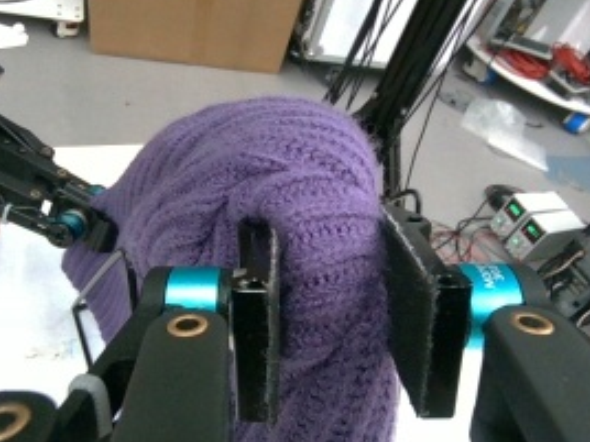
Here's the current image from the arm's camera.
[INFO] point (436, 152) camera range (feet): 6.5
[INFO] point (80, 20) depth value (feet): 5.6
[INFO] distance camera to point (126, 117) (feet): 5.1
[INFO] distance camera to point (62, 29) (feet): 5.7
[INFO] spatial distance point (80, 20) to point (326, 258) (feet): 6.3
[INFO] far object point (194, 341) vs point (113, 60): point (113, 60)
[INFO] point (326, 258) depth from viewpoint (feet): 0.3
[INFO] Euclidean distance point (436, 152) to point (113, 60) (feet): 4.3
